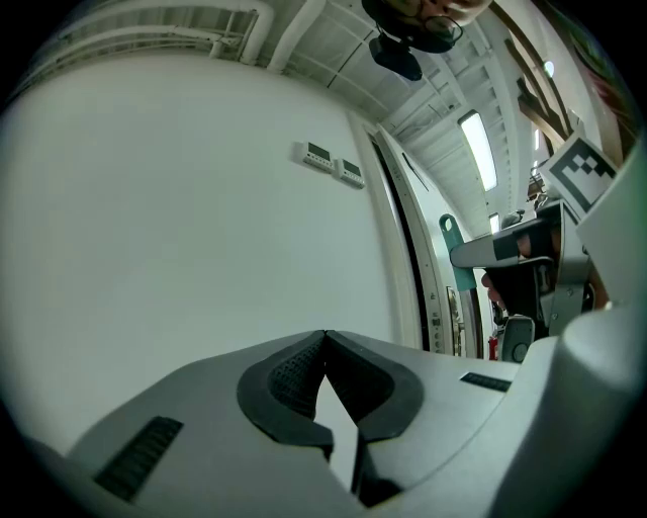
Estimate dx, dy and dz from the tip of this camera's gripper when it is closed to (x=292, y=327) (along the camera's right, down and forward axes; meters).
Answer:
(-0.055, 0.049, 0.103)

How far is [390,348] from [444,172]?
2.713 m

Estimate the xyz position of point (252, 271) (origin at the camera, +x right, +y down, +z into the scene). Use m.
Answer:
(-0.104, 0.019, 0.208)

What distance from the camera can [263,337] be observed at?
18.7 cm

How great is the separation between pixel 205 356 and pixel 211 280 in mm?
98

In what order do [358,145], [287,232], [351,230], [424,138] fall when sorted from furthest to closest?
1. [424,138]
2. [358,145]
3. [351,230]
4. [287,232]

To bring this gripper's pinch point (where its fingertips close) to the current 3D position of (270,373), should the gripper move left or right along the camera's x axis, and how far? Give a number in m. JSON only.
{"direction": "left", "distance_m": 0.031}

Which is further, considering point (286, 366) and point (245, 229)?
point (245, 229)

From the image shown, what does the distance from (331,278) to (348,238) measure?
0.358ft

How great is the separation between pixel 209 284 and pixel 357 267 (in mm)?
268

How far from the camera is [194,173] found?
195 mm

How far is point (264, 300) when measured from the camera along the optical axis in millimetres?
204

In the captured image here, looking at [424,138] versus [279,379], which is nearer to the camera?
[279,379]

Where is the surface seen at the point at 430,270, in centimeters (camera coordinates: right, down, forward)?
(34.2, 4.0, 43.6)

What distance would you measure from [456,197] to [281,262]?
10.729 feet

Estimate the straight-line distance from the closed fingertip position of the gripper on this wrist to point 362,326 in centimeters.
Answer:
20.0

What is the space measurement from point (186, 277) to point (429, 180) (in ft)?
5.322

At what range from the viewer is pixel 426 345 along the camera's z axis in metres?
0.398

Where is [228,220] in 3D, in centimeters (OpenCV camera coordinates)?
(-14.7, -5.9, 21.0)

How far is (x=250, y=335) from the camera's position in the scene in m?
0.179

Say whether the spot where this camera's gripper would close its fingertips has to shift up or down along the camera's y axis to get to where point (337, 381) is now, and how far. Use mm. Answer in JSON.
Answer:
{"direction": "down", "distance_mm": 31}

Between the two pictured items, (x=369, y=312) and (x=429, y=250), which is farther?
(x=429, y=250)

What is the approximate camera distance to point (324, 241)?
0.295 metres

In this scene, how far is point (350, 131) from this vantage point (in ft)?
1.953

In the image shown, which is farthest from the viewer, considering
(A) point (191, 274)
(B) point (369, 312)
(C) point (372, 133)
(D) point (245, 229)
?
(C) point (372, 133)

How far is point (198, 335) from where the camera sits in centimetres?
14.5

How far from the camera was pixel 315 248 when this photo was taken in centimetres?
28.0
